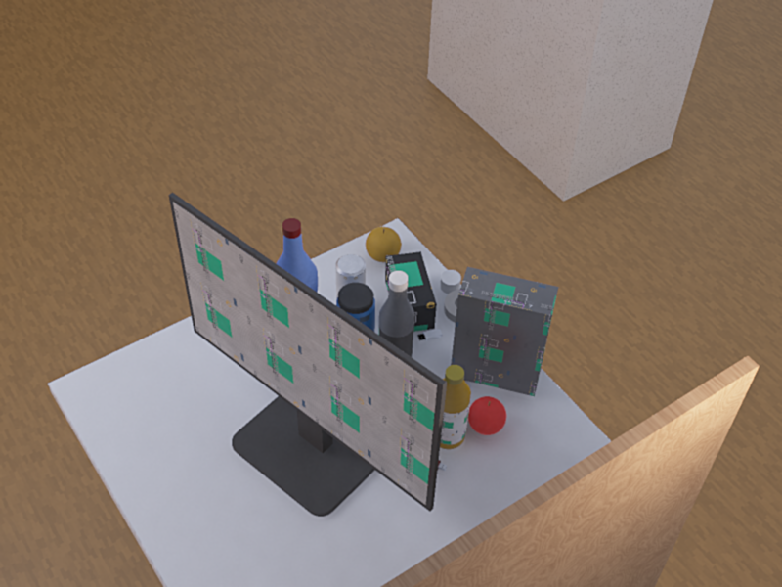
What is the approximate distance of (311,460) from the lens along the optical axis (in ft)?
5.70

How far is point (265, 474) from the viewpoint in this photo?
1720 millimetres

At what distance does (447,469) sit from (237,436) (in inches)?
13.89

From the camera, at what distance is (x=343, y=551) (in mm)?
1643

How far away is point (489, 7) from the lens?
3354 mm

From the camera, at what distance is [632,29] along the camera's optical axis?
3060 mm

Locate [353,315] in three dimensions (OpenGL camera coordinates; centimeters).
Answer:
(-6.3, -3.7, -178.7)

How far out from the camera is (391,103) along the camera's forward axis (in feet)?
12.39

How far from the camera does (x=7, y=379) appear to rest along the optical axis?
294.9 cm

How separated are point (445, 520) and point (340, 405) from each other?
0.905ft

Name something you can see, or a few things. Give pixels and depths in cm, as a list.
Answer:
- bottle (398, 315): 174.6 cm

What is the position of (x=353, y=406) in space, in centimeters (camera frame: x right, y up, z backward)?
(-5.5, -16.4, -154.3)

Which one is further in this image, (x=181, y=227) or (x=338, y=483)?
(x=338, y=483)

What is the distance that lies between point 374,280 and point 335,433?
44.7 cm

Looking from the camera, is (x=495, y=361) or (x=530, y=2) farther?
(x=530, y=2)

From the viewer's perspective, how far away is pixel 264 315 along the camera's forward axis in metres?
1.57

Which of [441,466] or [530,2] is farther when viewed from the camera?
[530,2]

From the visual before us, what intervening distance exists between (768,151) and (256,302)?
262.4cm
